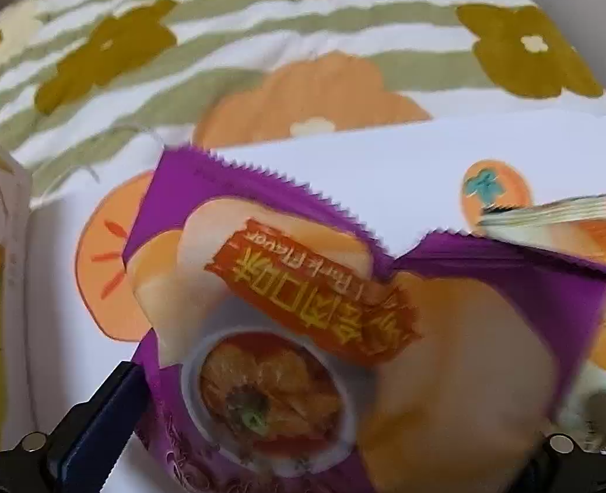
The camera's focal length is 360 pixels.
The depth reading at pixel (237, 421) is eight centimetres.
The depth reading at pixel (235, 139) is forty centimetres.
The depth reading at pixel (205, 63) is forty-four centimetres.
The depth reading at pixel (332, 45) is forty-six centimetres.
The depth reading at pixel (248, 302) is eight centimetres.
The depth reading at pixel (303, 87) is forty-three centimetres.
